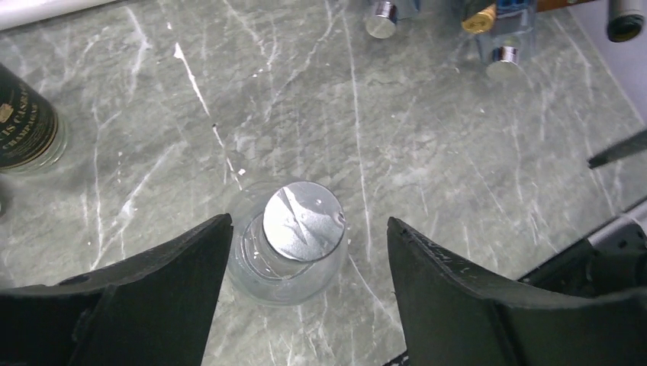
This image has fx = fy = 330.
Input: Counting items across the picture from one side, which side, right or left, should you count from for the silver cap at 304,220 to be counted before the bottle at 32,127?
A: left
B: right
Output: B
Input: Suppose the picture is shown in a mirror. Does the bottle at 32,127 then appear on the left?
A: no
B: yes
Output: A
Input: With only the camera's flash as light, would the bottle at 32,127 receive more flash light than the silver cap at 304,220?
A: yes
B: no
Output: B
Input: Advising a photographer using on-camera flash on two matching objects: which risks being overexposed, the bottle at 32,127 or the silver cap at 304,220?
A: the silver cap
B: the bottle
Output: A
